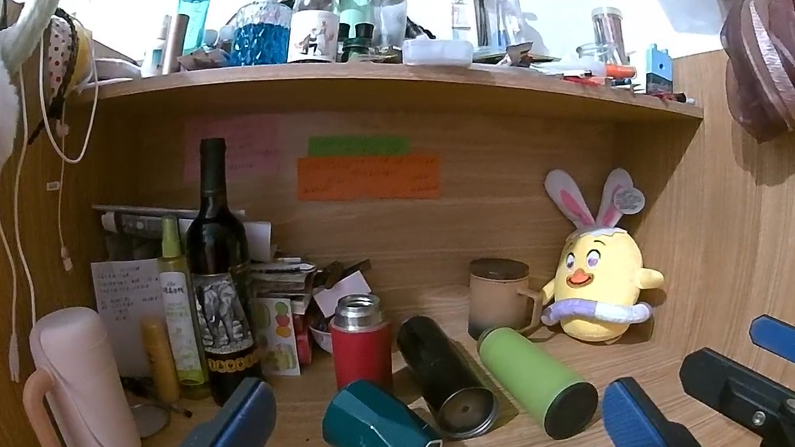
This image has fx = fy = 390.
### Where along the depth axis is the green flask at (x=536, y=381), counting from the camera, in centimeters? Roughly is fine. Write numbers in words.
thirty-eight centimetres

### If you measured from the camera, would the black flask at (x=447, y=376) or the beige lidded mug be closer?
the black flask

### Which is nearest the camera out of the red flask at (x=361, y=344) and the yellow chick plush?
the red flask

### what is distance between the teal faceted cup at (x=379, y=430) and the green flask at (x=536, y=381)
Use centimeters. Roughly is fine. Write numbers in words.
seventeen centimetres

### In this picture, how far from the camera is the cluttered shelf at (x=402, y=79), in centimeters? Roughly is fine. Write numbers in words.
thirty-three centimetres

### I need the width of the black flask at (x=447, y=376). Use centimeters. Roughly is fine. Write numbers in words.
six centimetres

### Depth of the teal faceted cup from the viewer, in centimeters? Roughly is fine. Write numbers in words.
thirty centimetres

